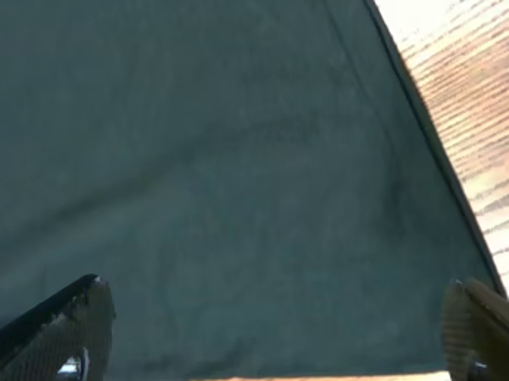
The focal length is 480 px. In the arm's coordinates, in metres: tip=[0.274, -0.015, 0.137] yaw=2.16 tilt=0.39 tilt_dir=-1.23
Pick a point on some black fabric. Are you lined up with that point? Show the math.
Black fabric: at (114, 102)
Going straight down, the gripper lands at: (392, 107)
Gap right in the picture ≈ -0.166 m
Gap up in the picture ≈ -0.018 m
Picture right, in the arm's axes = (cos(yaw), sin(yaw)) = (cos(2.16), sin(2.16)) = (-0.556, 0.831)
Picture up, in the arm's axes = (-sin(yaw), cos(yaw)) = (-0.831, -0.556)
Move = gap right · picture right + gap up · picture up = -0.166 · (-0.556, 0.831) + (-0.018) · (-0.831, -0.556) = (0.107, -0.128) m
New position = tip + move = (0.274, -0.015) + (0.107, -0.128) = (0.381, -0.143) m
Distance to move = √(0.107² + (-0.128)²) = 0.167 m
Lined up (within 0.02 m)? 0.167 ≥ 0.02, so no
